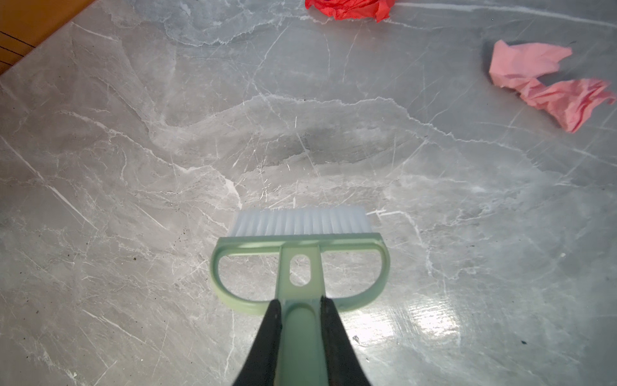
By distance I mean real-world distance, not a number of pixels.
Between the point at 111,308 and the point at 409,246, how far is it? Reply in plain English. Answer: It's about 15.7 inches.
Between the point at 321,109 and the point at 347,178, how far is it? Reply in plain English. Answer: It's about 2.9 inches.
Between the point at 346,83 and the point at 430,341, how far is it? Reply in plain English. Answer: It's about 9.7 inches.
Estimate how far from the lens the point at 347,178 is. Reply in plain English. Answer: Estimated at 8.8 inches.
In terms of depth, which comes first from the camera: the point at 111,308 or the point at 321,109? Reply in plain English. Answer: I'd say the point at 321,109.
